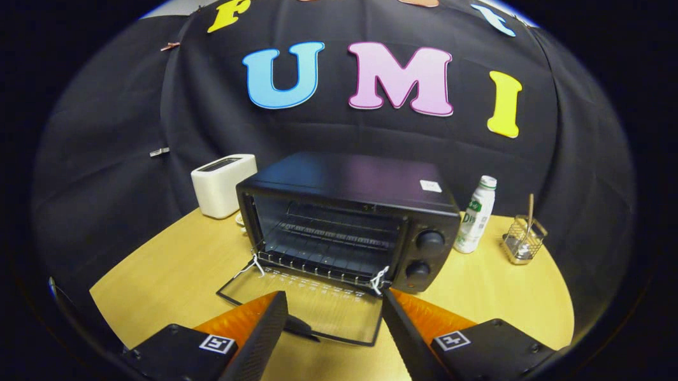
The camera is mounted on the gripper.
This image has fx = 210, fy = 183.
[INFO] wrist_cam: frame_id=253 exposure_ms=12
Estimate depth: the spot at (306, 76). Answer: It's about 0.638 meters away.
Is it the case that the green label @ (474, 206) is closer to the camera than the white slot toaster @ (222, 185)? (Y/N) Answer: Y.
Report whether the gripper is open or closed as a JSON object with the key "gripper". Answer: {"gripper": "open"}
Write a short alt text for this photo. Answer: Gripper facing an open toaster oven
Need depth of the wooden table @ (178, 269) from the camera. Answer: Around 0.350 meters.
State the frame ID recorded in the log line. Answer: The frame ID in the log line is 253.
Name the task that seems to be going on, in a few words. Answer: Opening or closing a toaster oven
